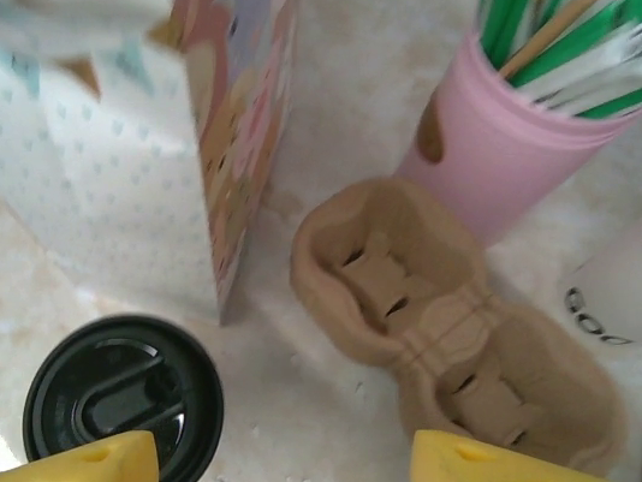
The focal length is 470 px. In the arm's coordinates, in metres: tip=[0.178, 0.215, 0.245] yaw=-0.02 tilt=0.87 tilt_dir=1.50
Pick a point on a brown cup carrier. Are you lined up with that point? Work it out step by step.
Brown cup carrier: at (456, 344)
Going straight down, the gripper lands at: (259, 473)
Offset right in the image ~ 0.107 m
Offset up in the image ~ 0.065 m
Image right, in the arm's axes = (cos(yaw), sin(yaw)) = (cos(-0.02), sin(-0.02)) = (1.000, -0.020)
Image up, in the arm's axes = (-sin(yaw), cos(yaw)) = (0.020, 1.000)
Move = offset right * image right + offset up * image up = 0.107 * (1.000, -0.020) + 0.065 * (0.020, 1.000) = (0.108, 0.063) m
Target = tip + move = (0.178, 0.215) + (0.108, 0.063) = (0.286, 0.278) m
Distance to move = sqrt(0.108**2 + 0.063**2) = 0.125 m
Lined up (within 0.02 m)? 0.125 >= 0.02, so no
